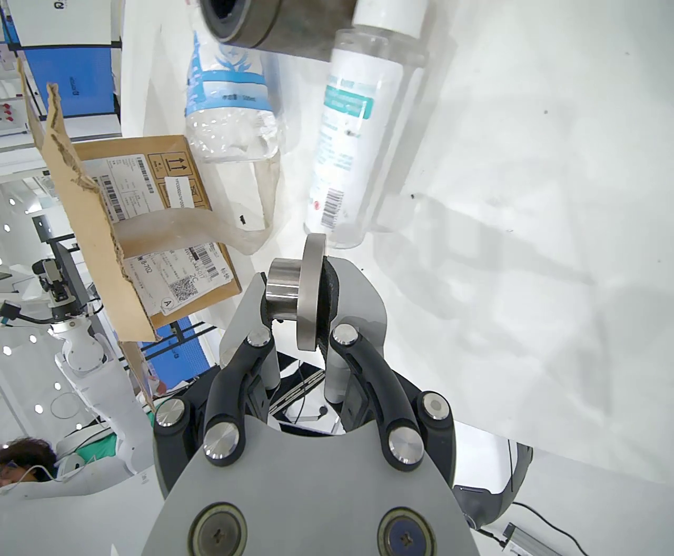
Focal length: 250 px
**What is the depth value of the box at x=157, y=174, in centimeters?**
around 34.0 cm

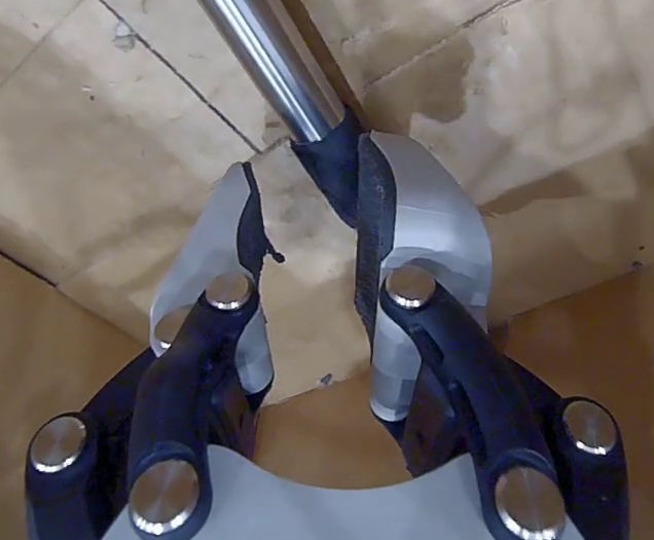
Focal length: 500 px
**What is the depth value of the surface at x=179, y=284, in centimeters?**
around 9.3 cm

